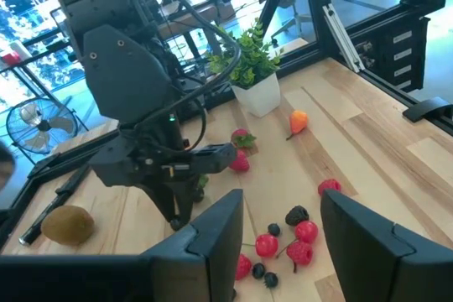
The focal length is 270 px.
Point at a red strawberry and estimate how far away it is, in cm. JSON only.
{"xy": [244, 268], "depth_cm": 28.3}
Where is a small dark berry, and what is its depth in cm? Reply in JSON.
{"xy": [273, 230], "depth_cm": 30.9}
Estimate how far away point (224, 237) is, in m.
0.07
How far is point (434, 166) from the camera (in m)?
0.31
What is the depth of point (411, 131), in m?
0.36
